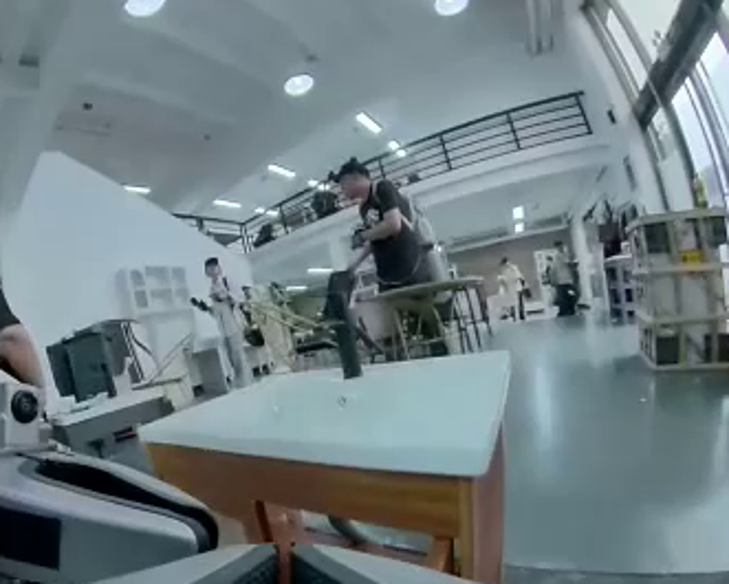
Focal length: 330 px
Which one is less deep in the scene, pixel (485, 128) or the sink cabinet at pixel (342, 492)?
The sink cabinet at pixel (342, 492)
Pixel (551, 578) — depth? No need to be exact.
About 54 centimeters
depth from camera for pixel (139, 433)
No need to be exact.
About 51 centimeters
